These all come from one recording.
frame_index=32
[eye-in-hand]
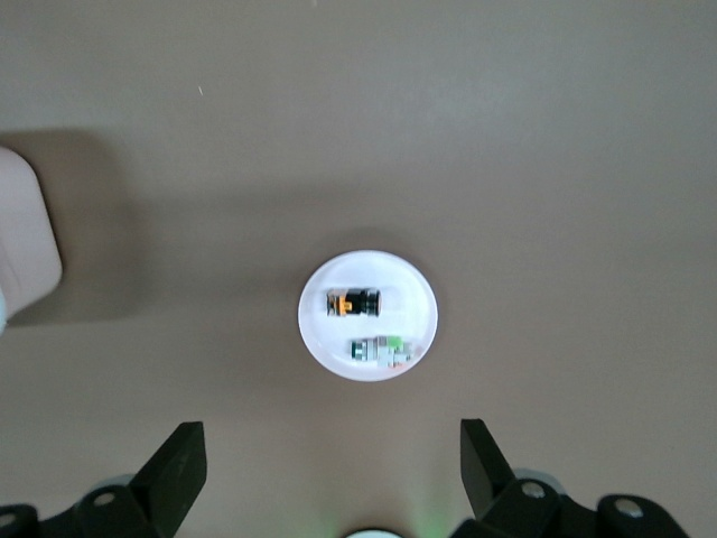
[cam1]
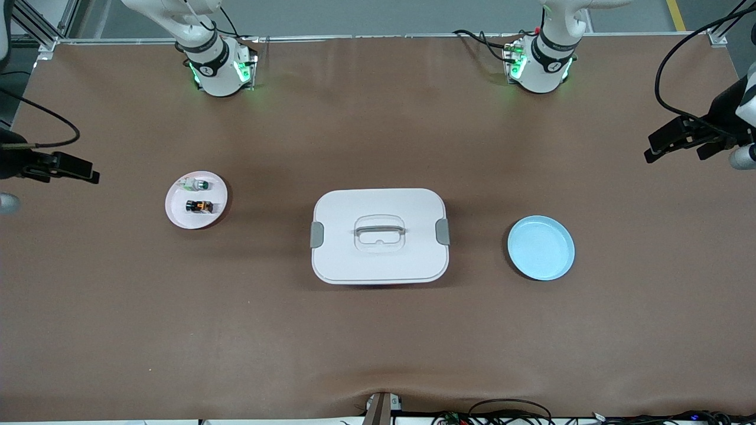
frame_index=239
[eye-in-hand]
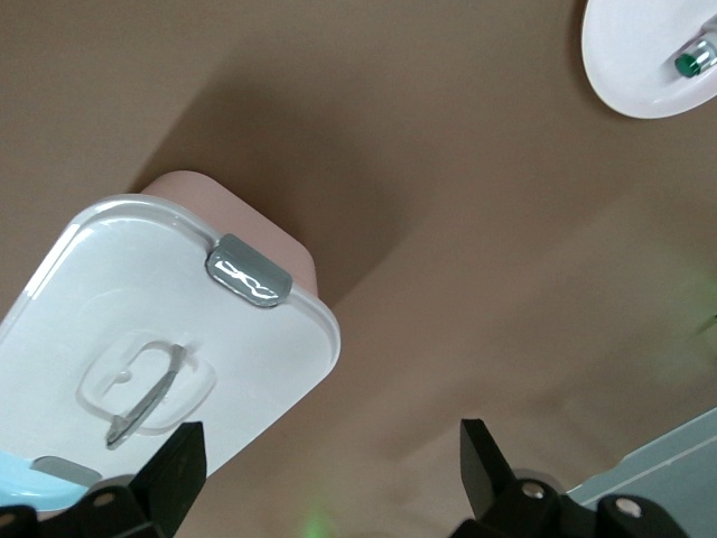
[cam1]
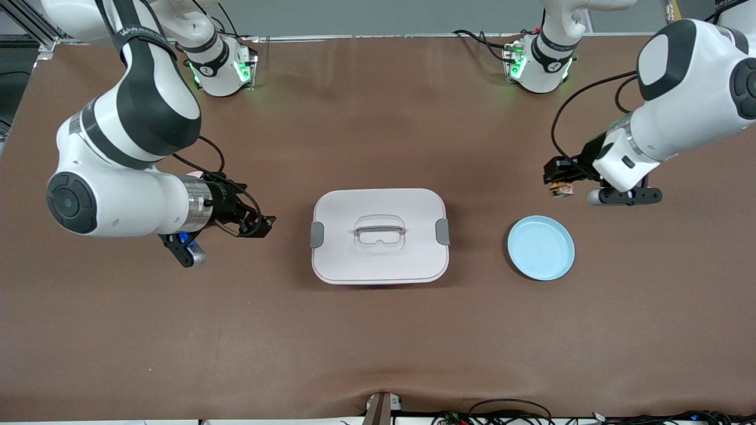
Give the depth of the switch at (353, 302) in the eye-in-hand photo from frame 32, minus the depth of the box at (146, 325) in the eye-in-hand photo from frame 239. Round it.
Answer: 20 cm
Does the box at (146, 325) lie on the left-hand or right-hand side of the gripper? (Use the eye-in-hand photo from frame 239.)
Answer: left
